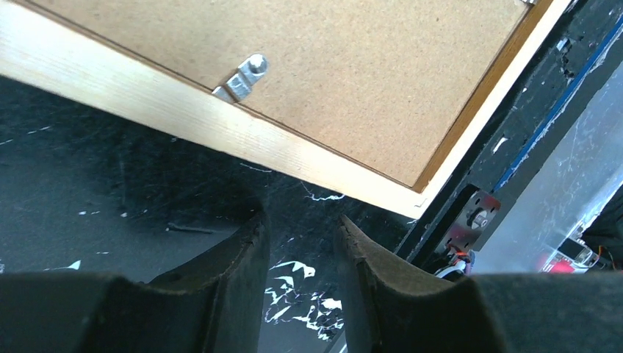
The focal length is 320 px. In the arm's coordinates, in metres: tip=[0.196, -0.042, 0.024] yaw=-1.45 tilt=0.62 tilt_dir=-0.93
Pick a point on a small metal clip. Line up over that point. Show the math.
Small metal clip: at (232, 92)
Going straight down, the gripper lands at: (290, 207)
Gap right in the picture ≈ -0.026 m
Gap up in the picture ≈ 0.065 m
Picture right, in the arm's axes = (cos(yaw), sin(yaw)) = (cos(-1.45), sin(-1.45)) = (0.121, -0.993)
Picture up, in the arm's axes = (-sin(yaw), cos(yaw)) = (0.993, 0.121)
Move = gap right · picture right + gap up · picture up = -0.026 · (0.121, -0.993) + 0.065 · (0.993, 0.121) = (0.061, 0.034) m
New position = tip + move = (0.196, -0.042) + (0.061, 0.034) = (0.257, -0.008) m
Length of the move = √(0.061² + 0.034²) = 0.070 m
Lined up to begin with (within 0.02 m)? 0.070 ≥ 0.02, so no
